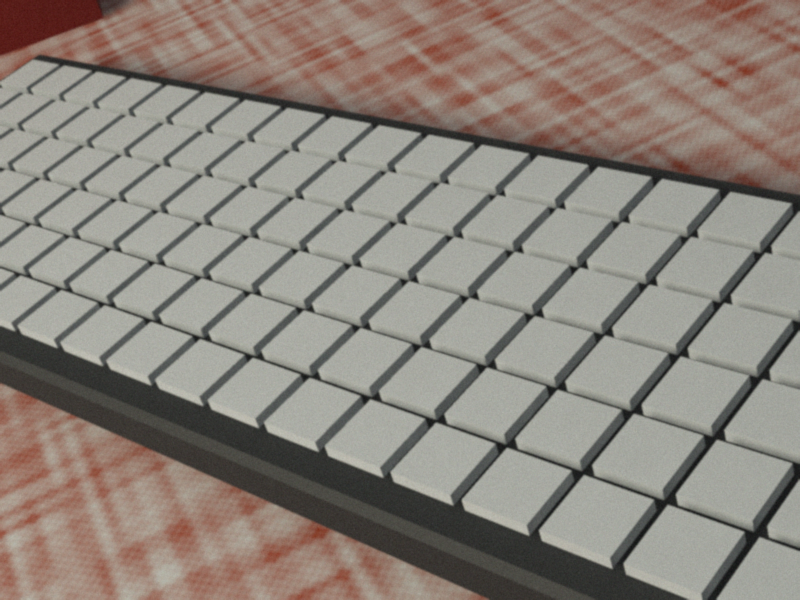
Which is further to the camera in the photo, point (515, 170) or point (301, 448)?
point (515, 170)

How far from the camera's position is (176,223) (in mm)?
396

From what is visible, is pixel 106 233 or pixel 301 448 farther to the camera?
pixel 106 233

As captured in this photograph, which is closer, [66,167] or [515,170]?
[515,170]

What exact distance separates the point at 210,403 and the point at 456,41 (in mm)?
197

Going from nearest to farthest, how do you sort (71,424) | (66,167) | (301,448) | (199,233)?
(301,448), (71,424), (199,233), (66,167)

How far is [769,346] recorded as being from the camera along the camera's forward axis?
0.29 m

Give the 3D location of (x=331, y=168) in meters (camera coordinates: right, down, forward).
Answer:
(-0.019, -0.037, 0.398)

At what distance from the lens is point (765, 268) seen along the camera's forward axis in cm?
31.4

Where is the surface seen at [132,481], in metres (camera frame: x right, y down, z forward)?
(-0.064, 0.044, 0.339)

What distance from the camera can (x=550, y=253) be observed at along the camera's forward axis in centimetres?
34.0

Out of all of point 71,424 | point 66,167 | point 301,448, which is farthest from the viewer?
point 66,167

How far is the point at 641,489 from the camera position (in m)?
0.27

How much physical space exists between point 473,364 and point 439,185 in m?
0.08

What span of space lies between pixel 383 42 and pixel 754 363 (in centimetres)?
24.0

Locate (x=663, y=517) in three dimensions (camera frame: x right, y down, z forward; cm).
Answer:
(4.9, 4.1, 26.4)

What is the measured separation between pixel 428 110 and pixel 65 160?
0.12 m

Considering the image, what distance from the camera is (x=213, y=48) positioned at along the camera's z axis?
525 millimetres

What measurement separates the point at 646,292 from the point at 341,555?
90mm

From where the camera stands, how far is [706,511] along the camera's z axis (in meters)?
0.27

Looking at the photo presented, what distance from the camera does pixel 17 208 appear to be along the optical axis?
428mm

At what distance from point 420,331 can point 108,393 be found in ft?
0.26

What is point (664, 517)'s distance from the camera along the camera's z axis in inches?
10.39
